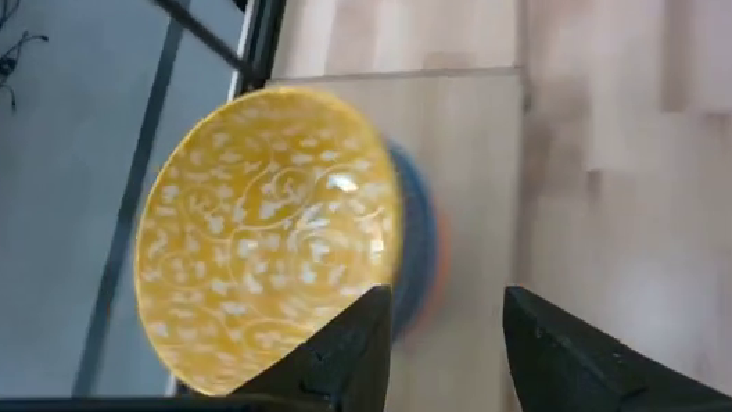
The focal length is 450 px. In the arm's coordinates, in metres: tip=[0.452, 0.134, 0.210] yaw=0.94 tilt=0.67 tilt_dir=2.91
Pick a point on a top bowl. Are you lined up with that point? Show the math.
Top bowl: pixel (272, 236)
Spot straight below the gripper: (516, 332)
Offset right in the picture ≈ -0.085 m
Offset up in the picture ≈ 0.035 m
Picture right, in the arm's axes = (cos(yaw), sin(yaw)) = (cos(0.94), sin(0.94)) = (0.590, 0.808)
Picture up, in the arm's axes = (-sin(yaw), cos(yaw)) = (-0.808, 0.590)
Move = offset right × picture right + offset up × picture up = -0.085 × (0.590, 0.808) + 0.035 × (-0.808, 0.590) = (-0.078, -0.048) m
Goal = tip + move = (0.452, 0.134) + (-0.078, -0.048) = (0.374, 0.086) m
Distance to move = √((-0.078)² + (-0.048)²) = 0.092 m
Lined up (within 0.02 m)? 0.092 ≥ 0.02, so no
